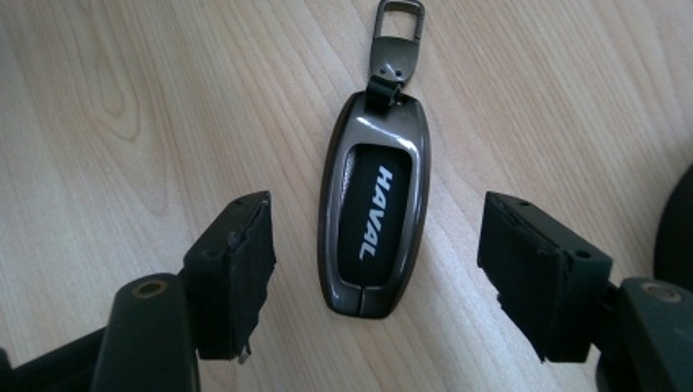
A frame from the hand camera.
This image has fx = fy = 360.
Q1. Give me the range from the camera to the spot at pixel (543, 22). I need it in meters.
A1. Maybe 0.160 meters.

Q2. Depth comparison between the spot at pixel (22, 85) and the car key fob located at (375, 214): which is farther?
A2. The spot at pixel (22, 85) is deeper.

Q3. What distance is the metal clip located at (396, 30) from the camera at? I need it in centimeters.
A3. Approximately 16.1 centimeters.

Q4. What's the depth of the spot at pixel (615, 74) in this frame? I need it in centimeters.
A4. I'd estimate 15.7 centimeters.

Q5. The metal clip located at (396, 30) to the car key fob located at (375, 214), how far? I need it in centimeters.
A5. Roughly 8.7 centimeters.

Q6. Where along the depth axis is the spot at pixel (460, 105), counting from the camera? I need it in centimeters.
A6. Approximately 15.6 centimeters.

